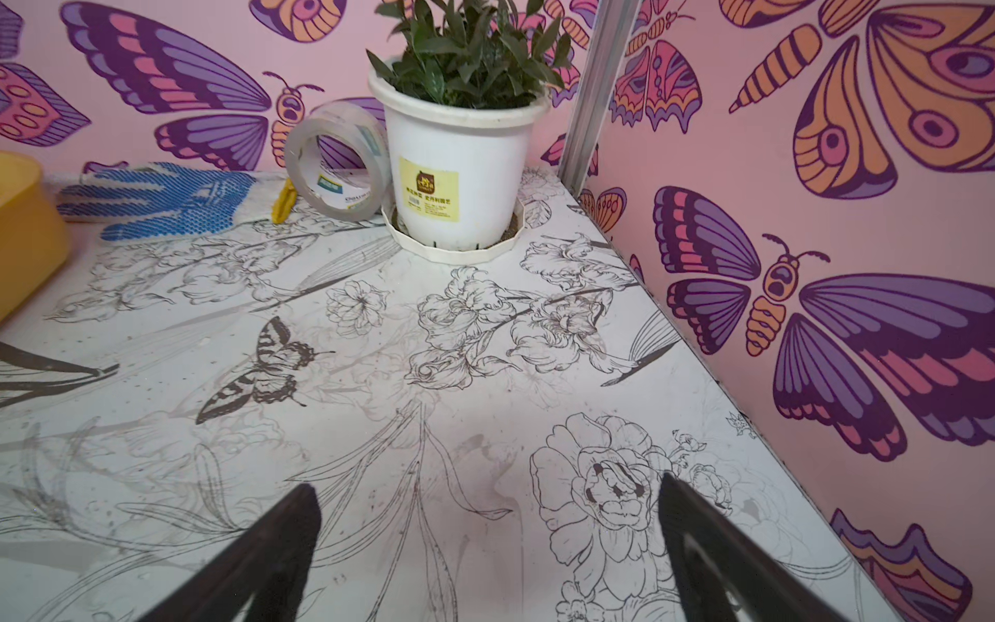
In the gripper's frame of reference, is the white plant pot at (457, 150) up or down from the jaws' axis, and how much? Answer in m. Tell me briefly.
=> Shift 0.066m up.
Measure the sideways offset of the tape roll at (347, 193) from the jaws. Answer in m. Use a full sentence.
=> Measured left/right from the fingertips, the tape roll at (347, 193) sits 0.169m to the left.
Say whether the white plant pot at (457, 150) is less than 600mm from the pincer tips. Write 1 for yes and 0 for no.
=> 1
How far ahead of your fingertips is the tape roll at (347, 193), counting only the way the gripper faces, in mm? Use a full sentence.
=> The fingertips would draw even with the tape roll at (347, 193) after a forward move of 356mm.
